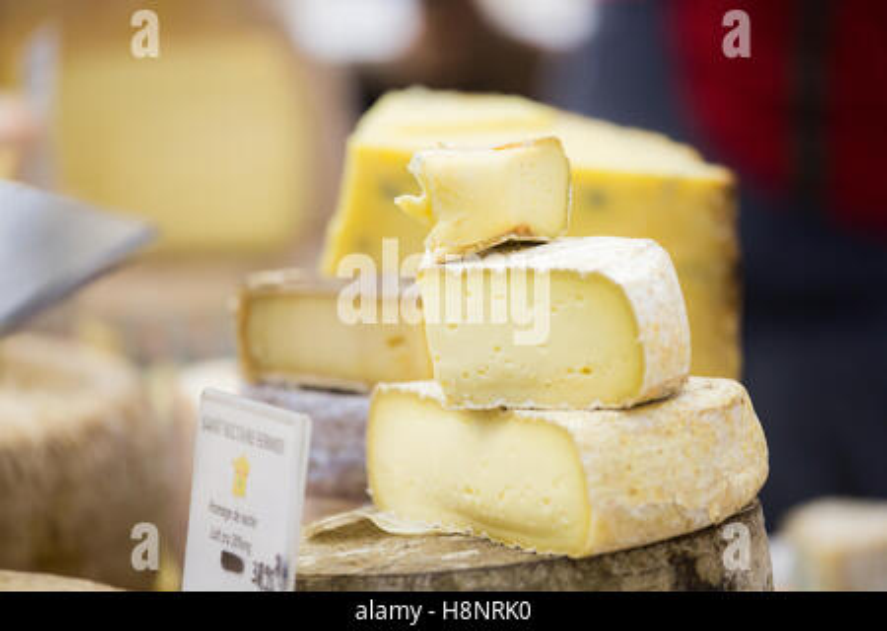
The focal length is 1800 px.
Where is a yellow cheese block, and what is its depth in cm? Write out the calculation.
Pixel: (598, 188)
Endpoints: (349, 140), (736, 239)
Size in pixels = sqrt((736 - 349)^2 + (239 - 140)^2) = 399 px
Actual size ≈ 20.1 cm
Distance = focal length * actual size / size in pixels = 1800 * 20.1 / 399 = 90.7 cm
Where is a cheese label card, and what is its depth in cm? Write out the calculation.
Pixel: (245, 495)
Endpoints: (237, 590), (253, 401)
Size in pixels = sqrt((253 - 237)^2 + (590 - 401)^2) = 190 px
Actual size ≈ 7.1 cm
Distance = focal length * actual size / size in pixels = 1800 * 7.1 / 190 = 67.3 cm
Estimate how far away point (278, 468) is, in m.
0.660
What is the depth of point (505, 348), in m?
0.703
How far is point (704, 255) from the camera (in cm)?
89.2
